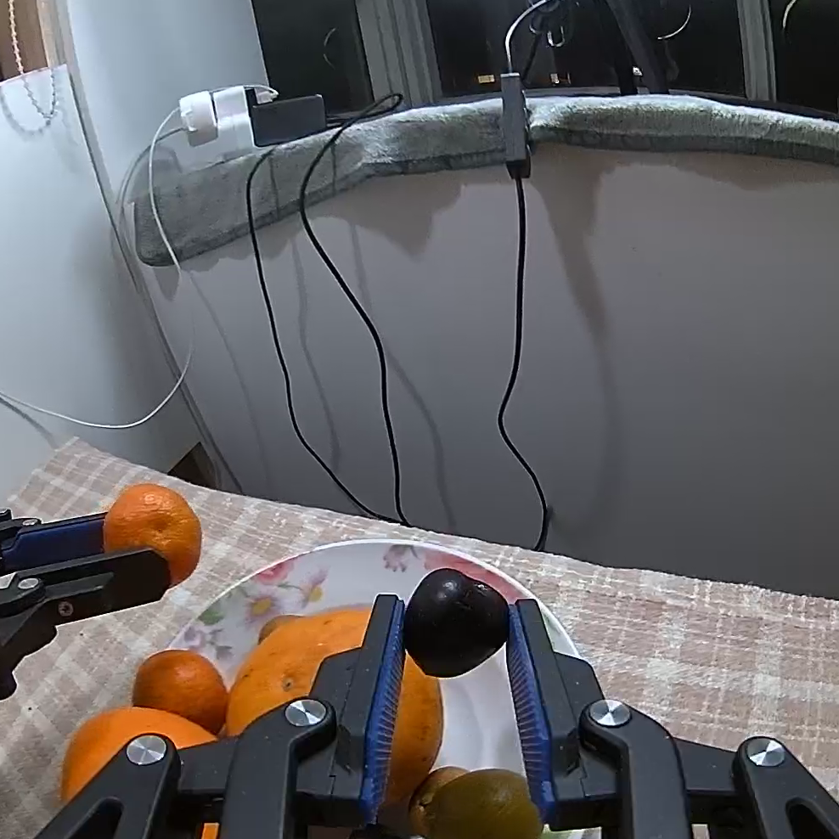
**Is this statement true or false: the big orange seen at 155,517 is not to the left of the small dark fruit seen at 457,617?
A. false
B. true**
A.

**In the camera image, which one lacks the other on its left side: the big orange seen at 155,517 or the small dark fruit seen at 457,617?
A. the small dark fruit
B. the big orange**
B.

